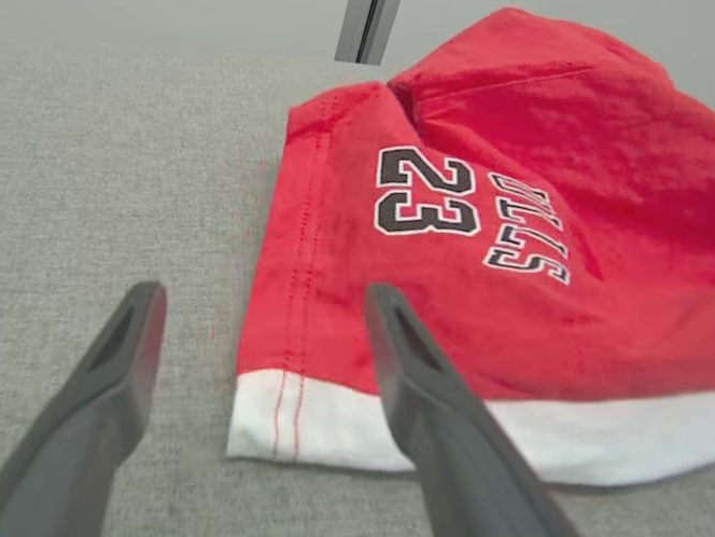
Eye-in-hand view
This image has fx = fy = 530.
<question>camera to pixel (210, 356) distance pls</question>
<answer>15.1 cm, roughly.</answer>
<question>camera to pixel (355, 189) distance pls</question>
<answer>19.0 cm, roughly.</answer>
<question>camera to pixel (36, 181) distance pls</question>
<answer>18.5 cm, roughly.</answer>
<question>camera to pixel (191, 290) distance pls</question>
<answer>16.7 cm, roughly.</answer>
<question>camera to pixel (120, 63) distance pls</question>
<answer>27.8 cm, roughly.</answer>
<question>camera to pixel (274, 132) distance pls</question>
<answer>25.2 cm, roughly.</answer>
